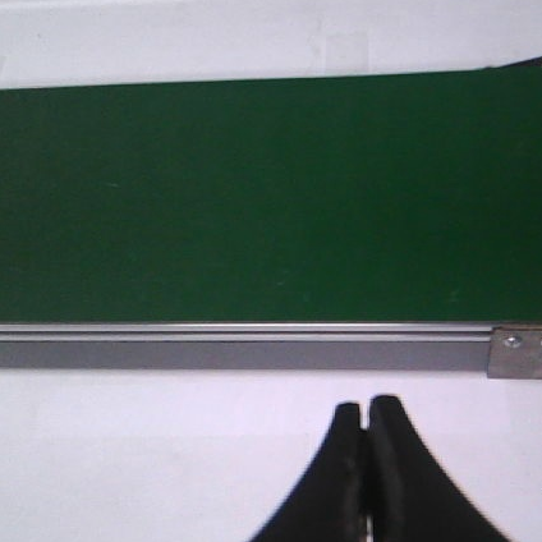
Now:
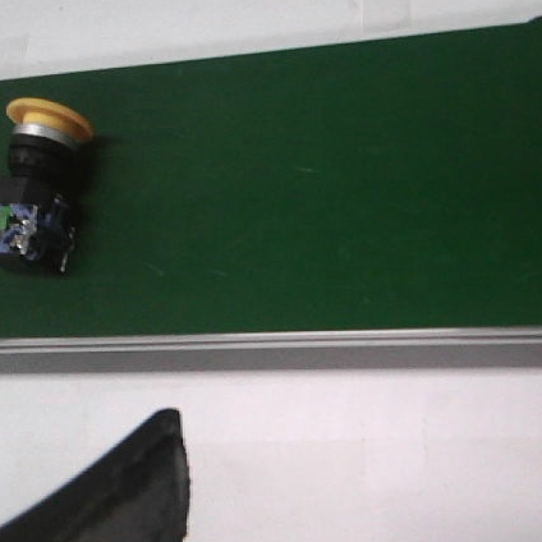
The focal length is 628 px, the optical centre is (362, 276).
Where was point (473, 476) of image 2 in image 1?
hidden
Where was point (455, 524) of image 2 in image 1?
hidden
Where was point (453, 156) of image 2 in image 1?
[400, 173]
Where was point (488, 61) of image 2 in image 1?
[434, 95]
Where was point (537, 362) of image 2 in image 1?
[470, 364]
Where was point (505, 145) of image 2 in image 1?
[446, 165]
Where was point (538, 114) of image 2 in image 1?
[476, 141]
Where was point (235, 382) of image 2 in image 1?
[187, 381]
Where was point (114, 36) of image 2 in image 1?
[90, 61]
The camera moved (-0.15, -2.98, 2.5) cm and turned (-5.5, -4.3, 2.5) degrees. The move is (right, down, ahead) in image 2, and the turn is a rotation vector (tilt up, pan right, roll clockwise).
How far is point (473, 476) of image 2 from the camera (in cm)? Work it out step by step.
Match in image 1: hidden, so can't triangulate
Depth ≈ 30.5 cm
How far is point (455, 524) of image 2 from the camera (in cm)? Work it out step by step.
Match in image 1: hidden, so can't triangulate
Depth ≈ 30.0 cm
